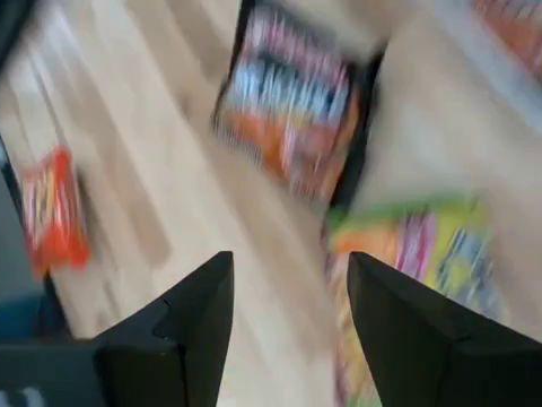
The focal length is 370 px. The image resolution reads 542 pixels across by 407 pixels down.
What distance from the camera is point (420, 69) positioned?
0.857 feet

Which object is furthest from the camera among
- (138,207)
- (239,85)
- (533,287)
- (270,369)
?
(138,207)

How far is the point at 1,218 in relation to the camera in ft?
1.838

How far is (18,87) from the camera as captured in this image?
547 millimetres

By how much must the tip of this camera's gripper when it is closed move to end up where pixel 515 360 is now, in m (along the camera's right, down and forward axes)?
(0.024, 0.001, -0.063)

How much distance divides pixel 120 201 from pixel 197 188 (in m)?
0.122

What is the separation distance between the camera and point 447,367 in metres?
0.060

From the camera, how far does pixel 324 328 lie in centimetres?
29.9

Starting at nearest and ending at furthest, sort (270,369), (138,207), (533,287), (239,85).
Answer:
(533,287), (239,85), (270,369), (138,207)

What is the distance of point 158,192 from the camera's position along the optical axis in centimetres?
39.6

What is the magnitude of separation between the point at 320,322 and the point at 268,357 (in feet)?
0.211

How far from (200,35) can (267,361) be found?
32.1 centimetres

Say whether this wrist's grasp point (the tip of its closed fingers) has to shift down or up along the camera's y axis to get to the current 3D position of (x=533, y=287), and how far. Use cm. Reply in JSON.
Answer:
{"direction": "down", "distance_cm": 3.3}

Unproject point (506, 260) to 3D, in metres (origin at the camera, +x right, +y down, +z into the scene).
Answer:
(0.150, 0.036, 0.236)

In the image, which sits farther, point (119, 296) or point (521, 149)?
point (119, 296)

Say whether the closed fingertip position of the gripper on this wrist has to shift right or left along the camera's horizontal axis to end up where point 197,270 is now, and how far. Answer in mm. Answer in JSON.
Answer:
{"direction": "left", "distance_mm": 25}

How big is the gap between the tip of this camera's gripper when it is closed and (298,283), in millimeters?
208

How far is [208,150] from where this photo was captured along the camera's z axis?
0.361 meters

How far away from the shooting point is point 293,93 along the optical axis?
0.263m

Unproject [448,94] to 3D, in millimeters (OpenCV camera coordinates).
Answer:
(122, -75, 252)

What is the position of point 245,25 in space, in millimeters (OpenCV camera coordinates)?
(-20, -139, 284)

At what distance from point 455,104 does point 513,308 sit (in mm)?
137

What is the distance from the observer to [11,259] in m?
0.547

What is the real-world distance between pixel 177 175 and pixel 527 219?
0.302 metres

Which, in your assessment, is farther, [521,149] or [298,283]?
[298,283]

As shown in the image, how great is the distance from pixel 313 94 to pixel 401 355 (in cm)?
21.0

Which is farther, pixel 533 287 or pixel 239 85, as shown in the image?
pixel 239 85
